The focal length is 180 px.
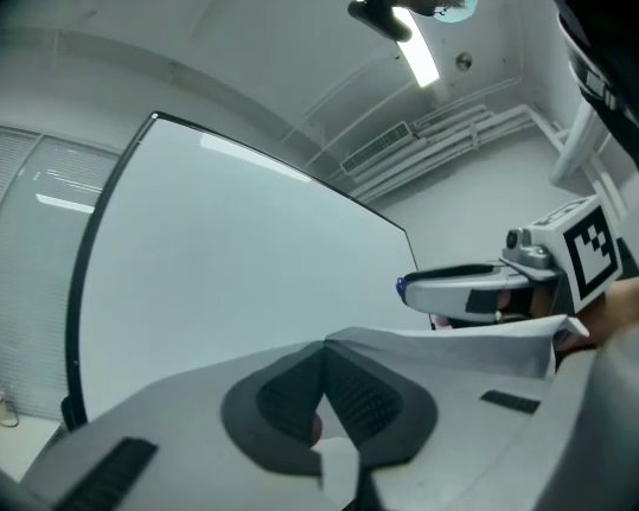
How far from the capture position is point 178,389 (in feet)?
0.47

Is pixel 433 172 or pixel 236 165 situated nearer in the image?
pixel 236 165

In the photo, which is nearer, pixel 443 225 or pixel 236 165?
pixel 236 165

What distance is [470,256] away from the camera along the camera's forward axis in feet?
5.85

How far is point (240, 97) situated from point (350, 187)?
1.89 metres

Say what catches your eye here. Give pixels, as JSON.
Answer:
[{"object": "paper", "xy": [462, 351]}]

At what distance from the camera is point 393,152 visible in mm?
1890

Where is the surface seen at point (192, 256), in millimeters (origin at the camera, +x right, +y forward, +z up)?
(-185, 230, -2)

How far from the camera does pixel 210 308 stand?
22.3cm

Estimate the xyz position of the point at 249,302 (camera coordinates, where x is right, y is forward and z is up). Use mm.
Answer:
(-110, 267, -75)

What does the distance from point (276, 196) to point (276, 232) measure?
0.335 feet

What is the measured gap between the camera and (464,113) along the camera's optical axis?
4.481 ft

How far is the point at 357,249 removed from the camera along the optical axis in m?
0.56

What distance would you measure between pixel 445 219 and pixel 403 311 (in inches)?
79.58

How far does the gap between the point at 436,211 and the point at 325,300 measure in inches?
95.10

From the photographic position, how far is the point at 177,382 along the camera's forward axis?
0.15 metres

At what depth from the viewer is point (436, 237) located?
2.07m
